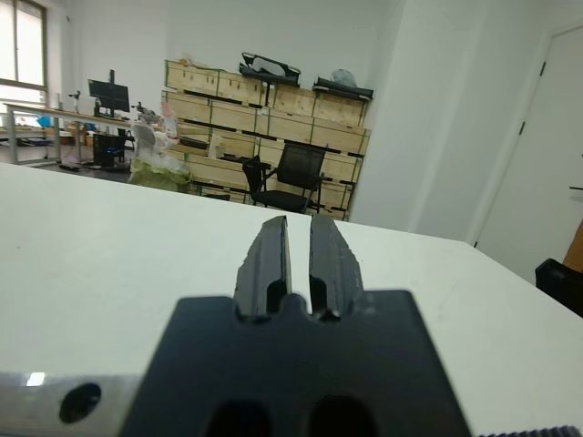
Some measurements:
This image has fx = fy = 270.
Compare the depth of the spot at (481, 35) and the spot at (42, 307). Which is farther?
the spot at (481, 35)
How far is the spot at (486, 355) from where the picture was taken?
0.26 m
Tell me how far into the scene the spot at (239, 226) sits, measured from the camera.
0.50 m
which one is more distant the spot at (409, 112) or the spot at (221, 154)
the spot at (221, 154)
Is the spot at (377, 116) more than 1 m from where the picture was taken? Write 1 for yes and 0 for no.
1
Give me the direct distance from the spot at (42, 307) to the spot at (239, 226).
0.31 m
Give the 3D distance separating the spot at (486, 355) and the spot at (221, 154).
2.69 m
